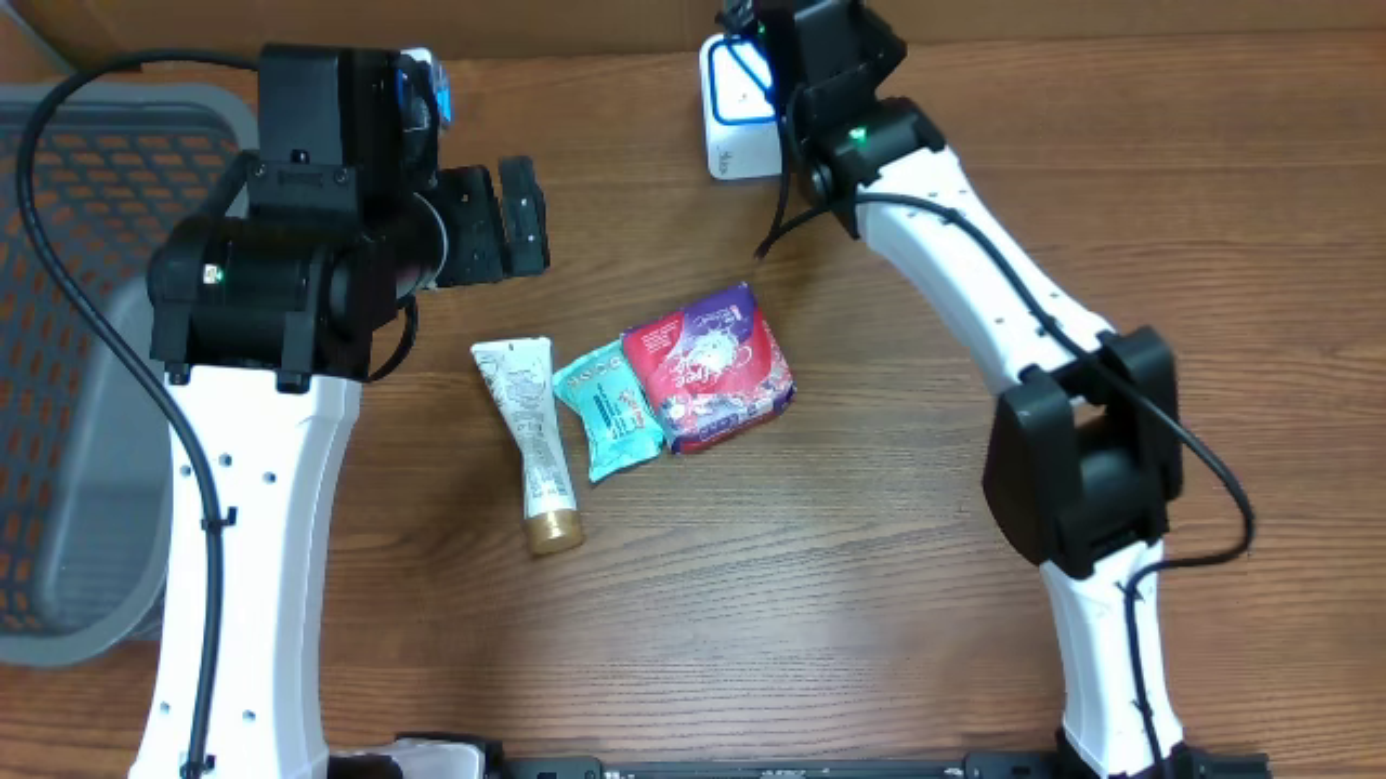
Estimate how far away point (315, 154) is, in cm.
43.0
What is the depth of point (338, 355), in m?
0.407
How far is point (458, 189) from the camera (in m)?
0.553
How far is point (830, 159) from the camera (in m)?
0.637
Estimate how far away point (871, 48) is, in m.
0.756
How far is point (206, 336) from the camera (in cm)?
38.8
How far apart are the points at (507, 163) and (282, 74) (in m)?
0.166
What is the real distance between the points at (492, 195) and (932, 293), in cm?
26.7
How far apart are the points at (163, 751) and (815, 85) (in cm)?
52.1
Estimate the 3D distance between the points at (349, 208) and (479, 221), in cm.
12.6
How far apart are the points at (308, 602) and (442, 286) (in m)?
0.218
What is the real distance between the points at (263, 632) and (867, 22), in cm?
59.6
